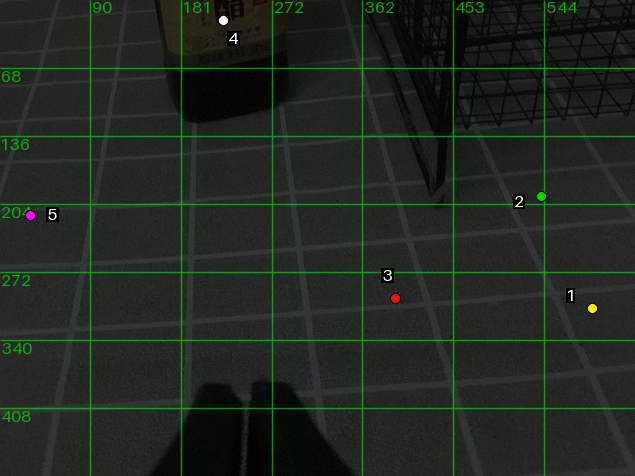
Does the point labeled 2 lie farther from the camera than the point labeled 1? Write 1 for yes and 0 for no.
1

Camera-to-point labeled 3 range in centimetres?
31.8 cm

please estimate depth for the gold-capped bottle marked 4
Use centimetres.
37.4 cm

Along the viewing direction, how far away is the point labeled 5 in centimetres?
35.7 cm

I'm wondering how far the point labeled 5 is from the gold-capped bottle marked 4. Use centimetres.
13.1 cm

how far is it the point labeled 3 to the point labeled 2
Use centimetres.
9.4 cm

